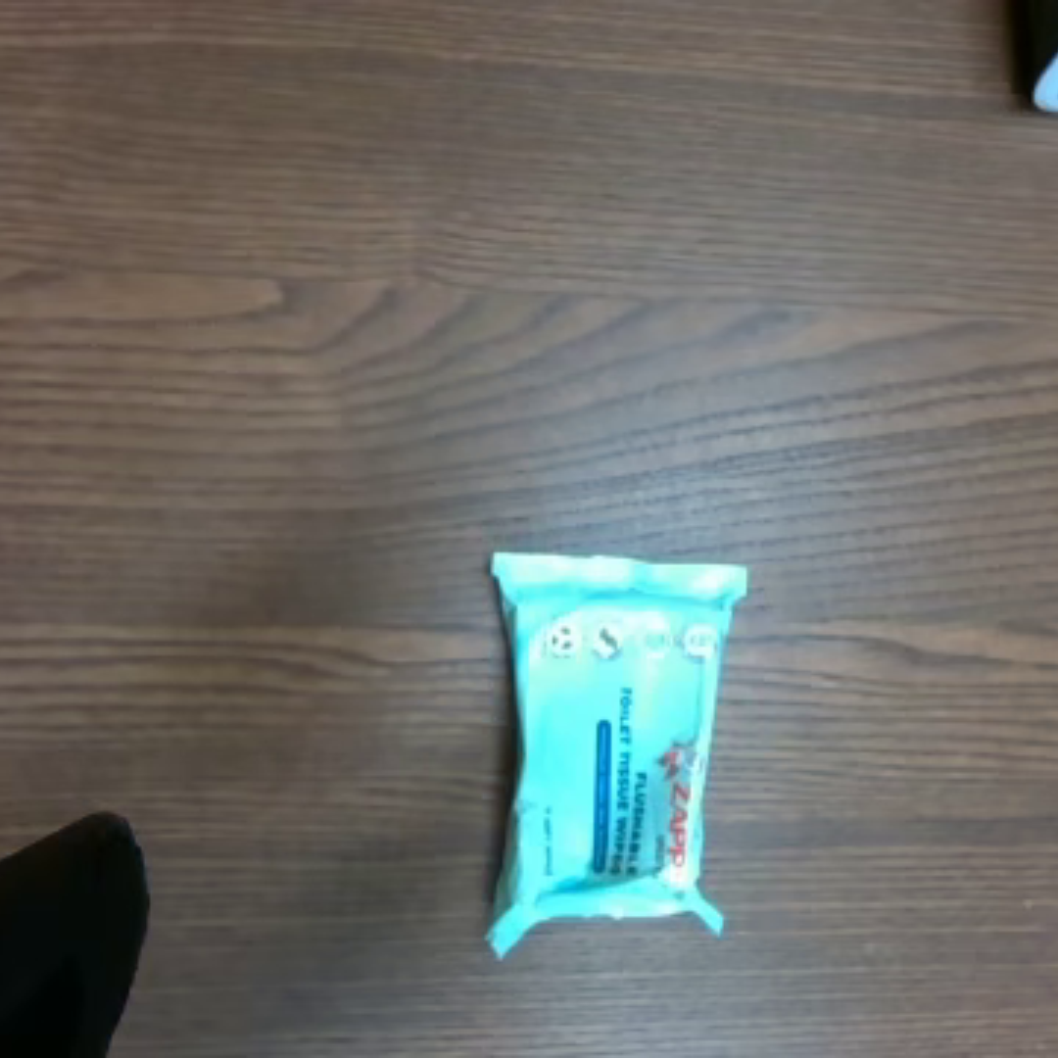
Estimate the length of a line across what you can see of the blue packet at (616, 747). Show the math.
Physical size ≈ 11.8 cm
Opposite edges: (615, 919), (618, 560)
Apparent size = sqrt((618 - 615)^2 + (919 - 560)^2) = 359 px
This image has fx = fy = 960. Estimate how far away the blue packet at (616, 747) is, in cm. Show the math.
Depth = focal length * physical size / apparent size = 960 * 11.8 / 359 = 31.6 cm
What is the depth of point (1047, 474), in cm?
37.4
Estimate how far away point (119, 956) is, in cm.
9.0
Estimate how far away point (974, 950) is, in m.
0.353
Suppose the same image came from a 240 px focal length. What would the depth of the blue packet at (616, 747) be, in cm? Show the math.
Depth = focal length * physical size / apparent size = 240 * 11.8 / 359 = 7.9 cm
